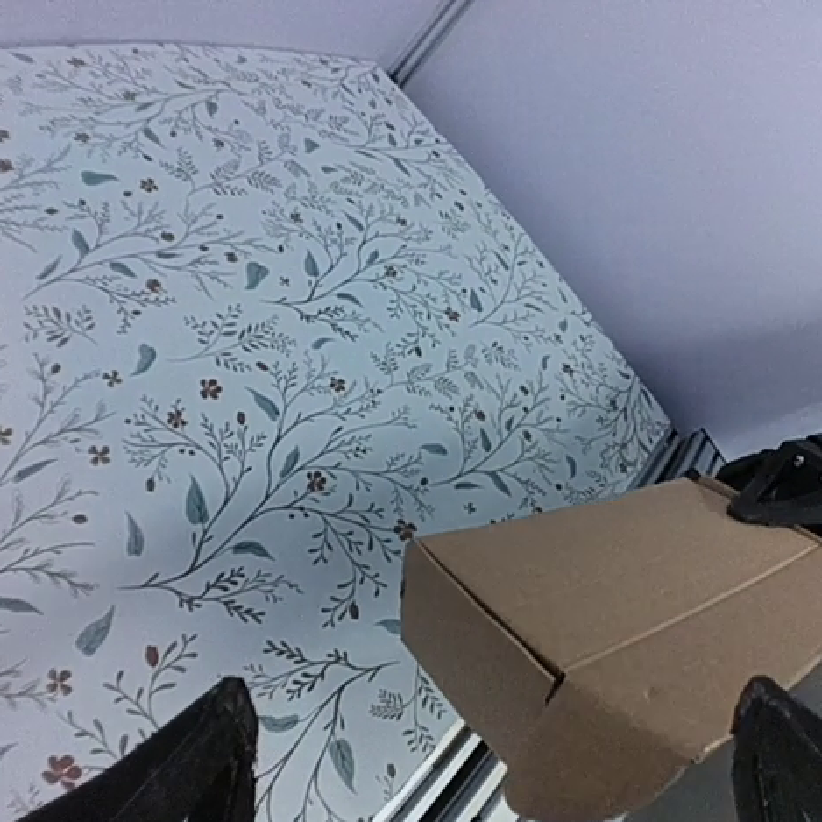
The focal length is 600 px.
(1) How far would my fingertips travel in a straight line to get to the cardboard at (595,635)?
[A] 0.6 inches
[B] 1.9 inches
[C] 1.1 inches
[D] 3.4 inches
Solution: [D] 3.4 inches
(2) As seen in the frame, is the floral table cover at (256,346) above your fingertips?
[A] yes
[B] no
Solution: [A] yes
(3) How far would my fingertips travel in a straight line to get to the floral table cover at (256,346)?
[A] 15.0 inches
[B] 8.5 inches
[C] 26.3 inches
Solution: [A] 15.0 inches
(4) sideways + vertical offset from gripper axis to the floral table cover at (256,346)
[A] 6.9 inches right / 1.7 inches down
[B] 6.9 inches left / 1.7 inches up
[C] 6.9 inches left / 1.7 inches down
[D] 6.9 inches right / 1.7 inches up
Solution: [C] 6.9 inches left / 1.7 inches down
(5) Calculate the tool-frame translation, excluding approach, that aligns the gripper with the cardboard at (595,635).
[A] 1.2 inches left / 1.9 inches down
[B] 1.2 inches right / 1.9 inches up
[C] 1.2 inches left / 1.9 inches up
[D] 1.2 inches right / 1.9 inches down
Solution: [D] 1.2 inches right / 1.9 inches down
